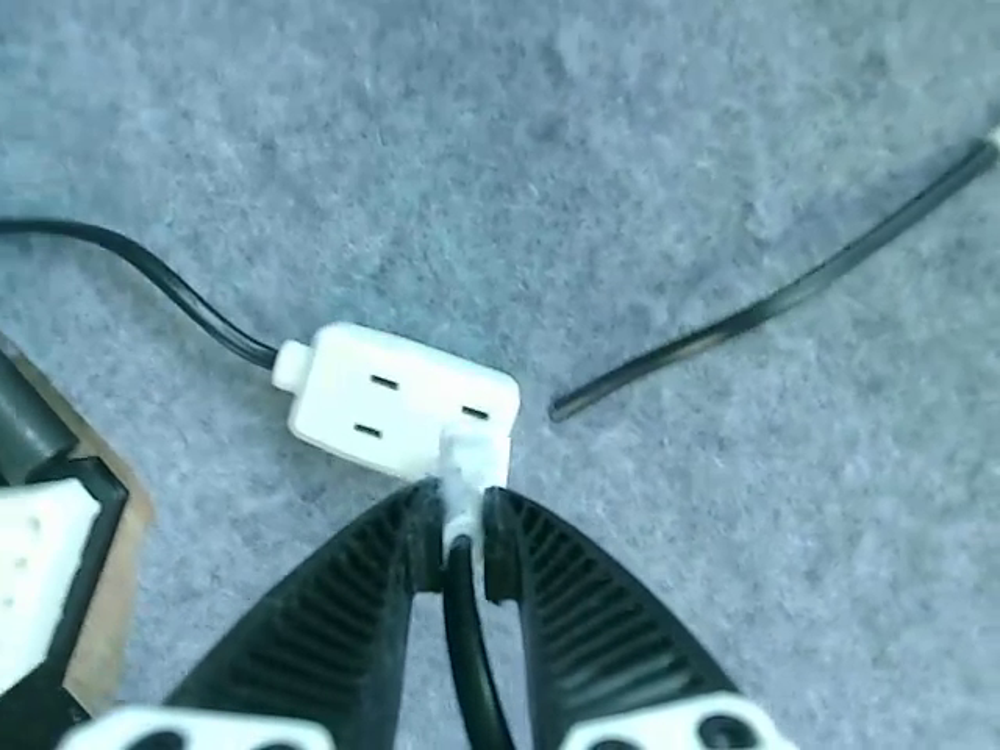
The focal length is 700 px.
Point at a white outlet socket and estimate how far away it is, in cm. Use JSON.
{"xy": [391, 402], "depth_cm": 14.7}
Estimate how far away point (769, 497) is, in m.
0.177
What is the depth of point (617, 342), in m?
0.169
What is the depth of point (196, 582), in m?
0.177
